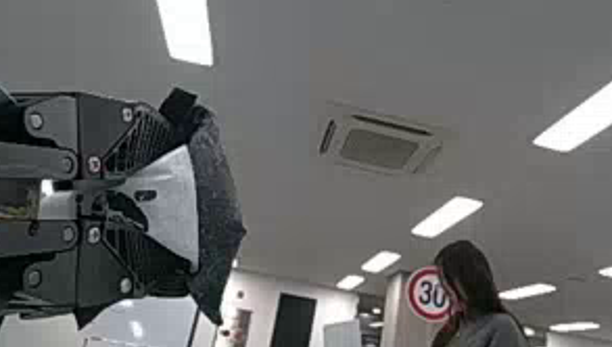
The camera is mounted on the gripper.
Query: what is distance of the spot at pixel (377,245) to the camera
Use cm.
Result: 569.3 cm or so.
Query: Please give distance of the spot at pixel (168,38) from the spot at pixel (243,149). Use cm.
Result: About 138.0 cm.
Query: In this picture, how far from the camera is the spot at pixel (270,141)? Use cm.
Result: The depth is 384.9 cm.
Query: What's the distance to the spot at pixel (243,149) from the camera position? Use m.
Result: Maybe 4.066 m.
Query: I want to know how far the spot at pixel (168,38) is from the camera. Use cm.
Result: That's 286.9 cm.
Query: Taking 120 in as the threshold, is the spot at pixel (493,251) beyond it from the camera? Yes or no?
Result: yes
